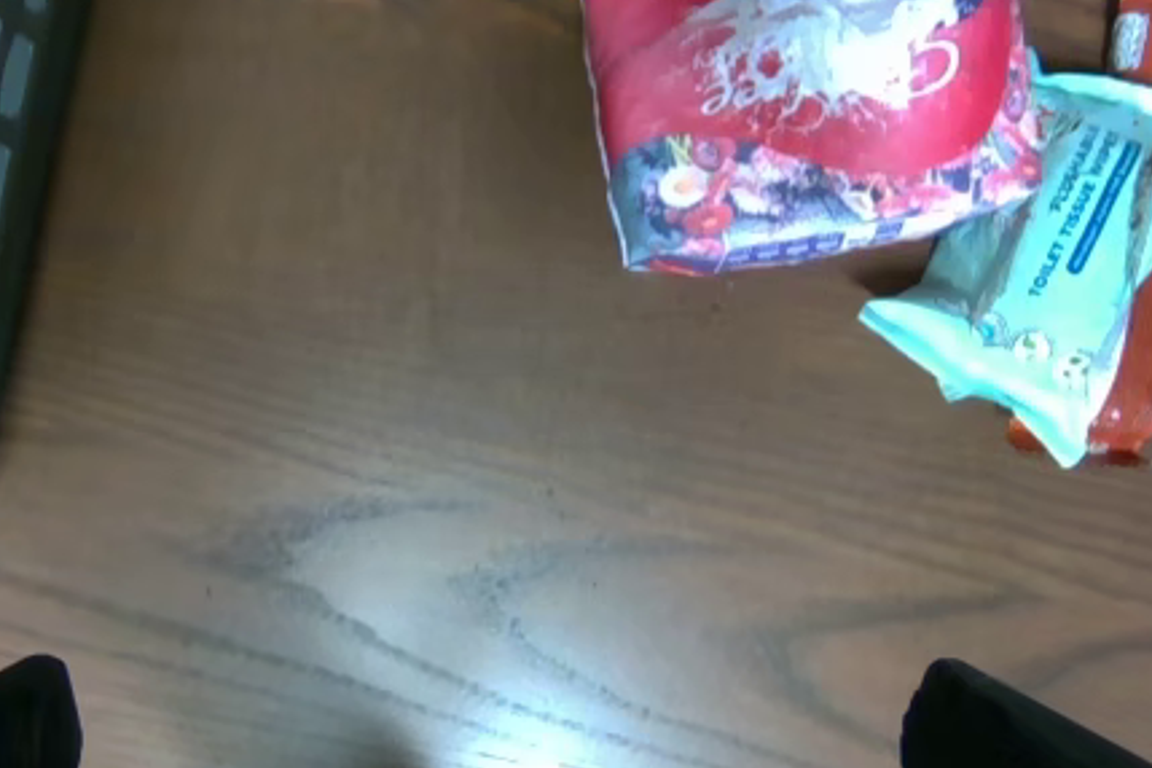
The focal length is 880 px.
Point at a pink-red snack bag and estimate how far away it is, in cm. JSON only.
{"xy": [809, 49], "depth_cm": 26.2}
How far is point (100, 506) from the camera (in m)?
0.35
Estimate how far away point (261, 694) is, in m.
0.35
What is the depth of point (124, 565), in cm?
35.0
